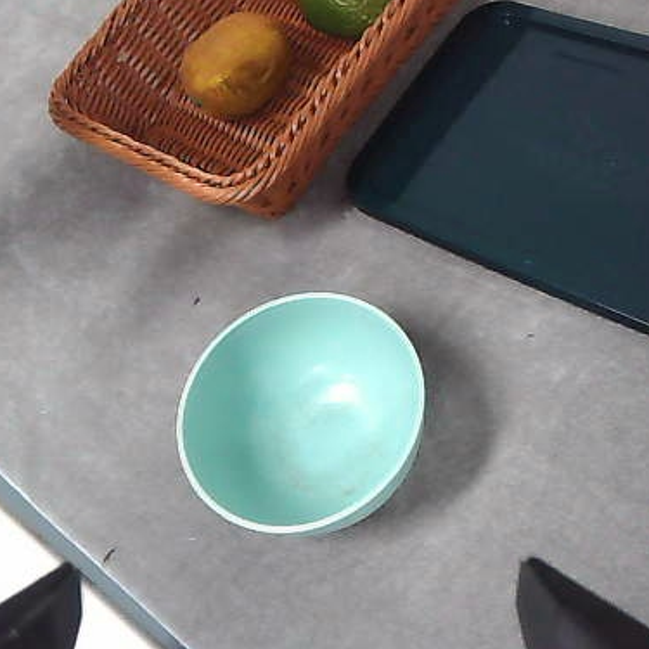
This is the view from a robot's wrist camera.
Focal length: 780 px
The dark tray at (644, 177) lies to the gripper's right.
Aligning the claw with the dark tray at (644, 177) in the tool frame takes 17.8cm right and 3.3cm up.
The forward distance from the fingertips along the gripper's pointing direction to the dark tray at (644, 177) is 31.5cm.
